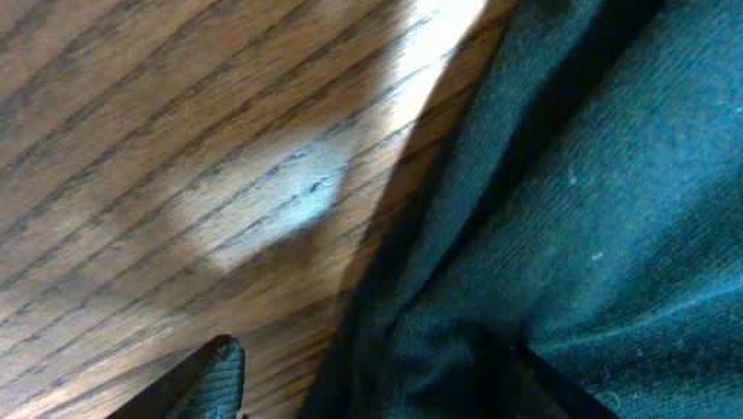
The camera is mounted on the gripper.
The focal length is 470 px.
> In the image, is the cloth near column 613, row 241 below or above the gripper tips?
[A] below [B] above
B
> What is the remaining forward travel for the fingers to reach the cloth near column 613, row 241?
0.9cm
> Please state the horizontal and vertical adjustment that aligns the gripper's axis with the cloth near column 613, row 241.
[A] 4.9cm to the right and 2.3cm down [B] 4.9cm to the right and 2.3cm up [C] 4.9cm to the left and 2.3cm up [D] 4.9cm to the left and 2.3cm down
B
